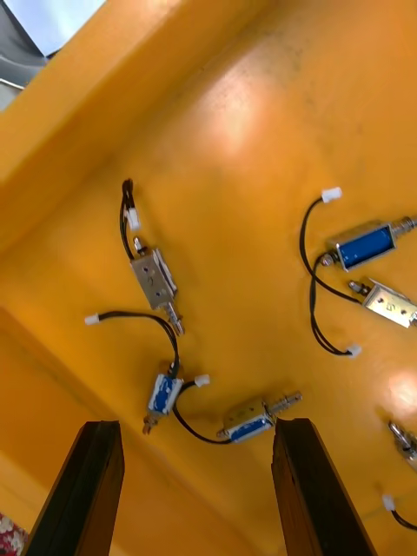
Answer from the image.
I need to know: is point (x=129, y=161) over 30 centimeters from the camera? no
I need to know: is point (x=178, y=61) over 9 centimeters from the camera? yes
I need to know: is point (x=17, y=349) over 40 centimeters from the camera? no
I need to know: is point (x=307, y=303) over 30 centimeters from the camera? no
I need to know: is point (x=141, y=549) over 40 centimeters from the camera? no
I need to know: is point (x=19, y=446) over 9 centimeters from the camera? yes
